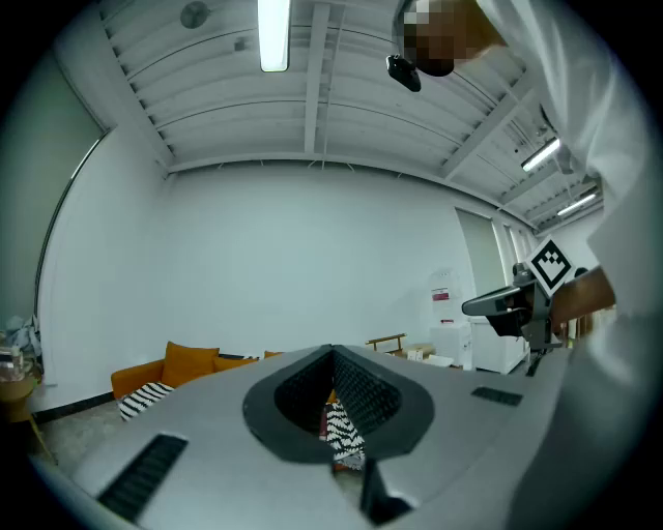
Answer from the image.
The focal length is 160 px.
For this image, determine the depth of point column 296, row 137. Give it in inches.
60.5 inches
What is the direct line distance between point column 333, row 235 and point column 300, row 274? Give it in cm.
51.8 centimetres
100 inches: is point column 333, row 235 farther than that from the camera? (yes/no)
No
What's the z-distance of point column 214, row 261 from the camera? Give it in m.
1.330 metres
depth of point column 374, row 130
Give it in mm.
1471 millimetres
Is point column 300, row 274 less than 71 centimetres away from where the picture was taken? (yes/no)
No
